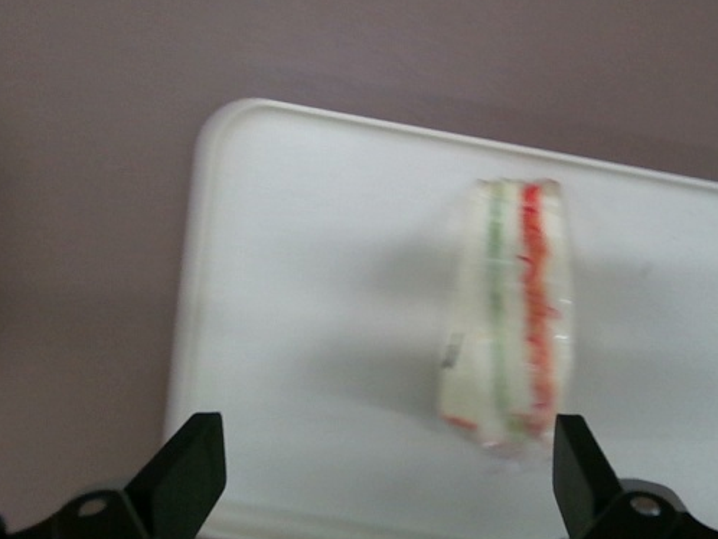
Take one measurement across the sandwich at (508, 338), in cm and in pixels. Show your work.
True size ≈ 14.7 cm
Edge pixels: (494, 450), (530, 180)
Apparent size = √((530 - 494)² + (450 - 180)²) = 272 px
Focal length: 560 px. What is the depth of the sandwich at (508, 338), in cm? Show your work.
Distance from the camera = focal length · true size / apparent size = 560 · 14.7 / 272 = 30.3 cm
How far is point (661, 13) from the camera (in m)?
0.31
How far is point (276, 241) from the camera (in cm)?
32.1
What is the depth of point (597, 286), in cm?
32.7
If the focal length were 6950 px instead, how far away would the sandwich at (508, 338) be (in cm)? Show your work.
Distance from the camera = focal length · true size / apparent size = 6950 · 14.7 / 272 = 375.6 cm
